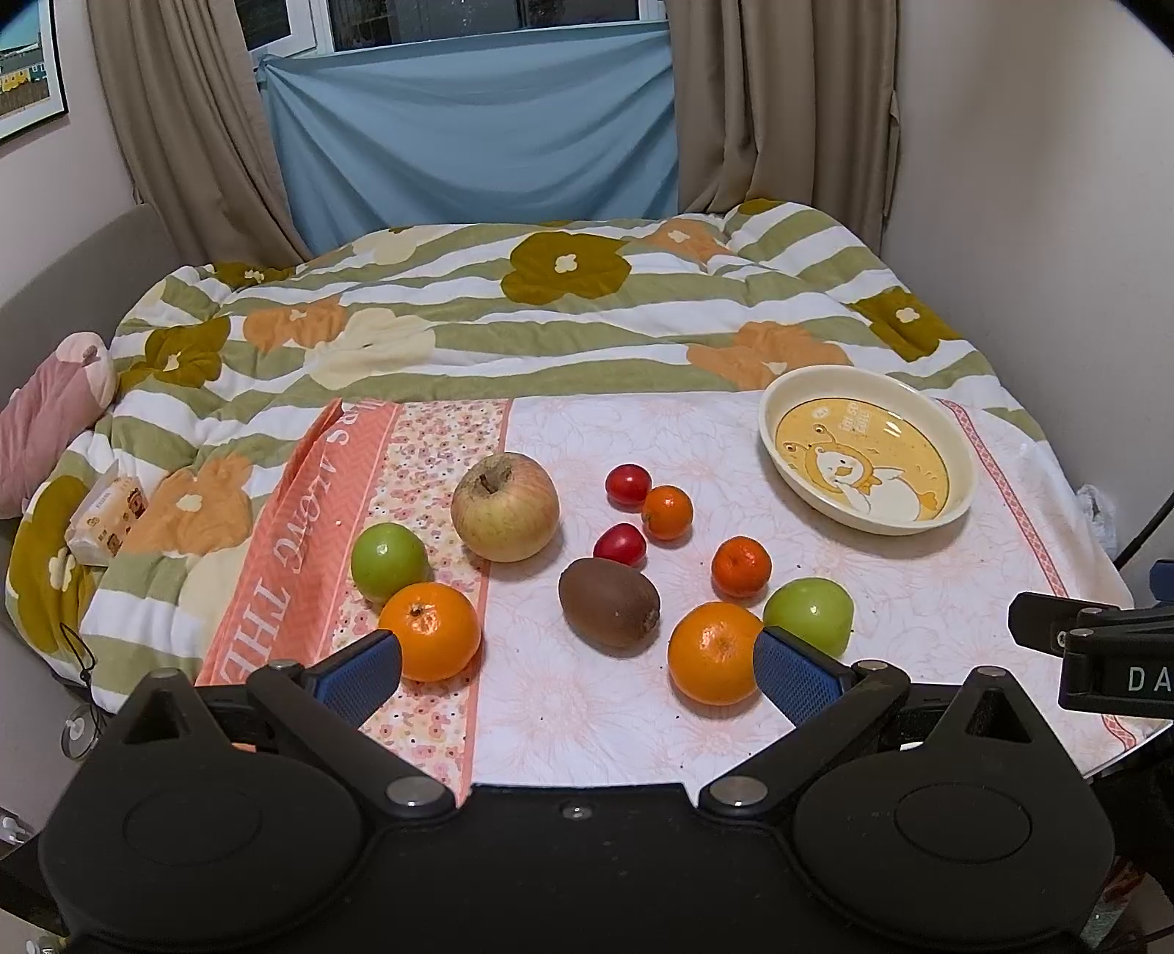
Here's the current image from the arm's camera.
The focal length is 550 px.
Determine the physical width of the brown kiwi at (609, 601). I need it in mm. 61 millimetres
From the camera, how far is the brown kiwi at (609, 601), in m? 0.31 metres
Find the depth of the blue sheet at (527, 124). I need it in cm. 124 centimetres
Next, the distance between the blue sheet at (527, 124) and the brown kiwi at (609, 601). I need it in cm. 147 centimetres
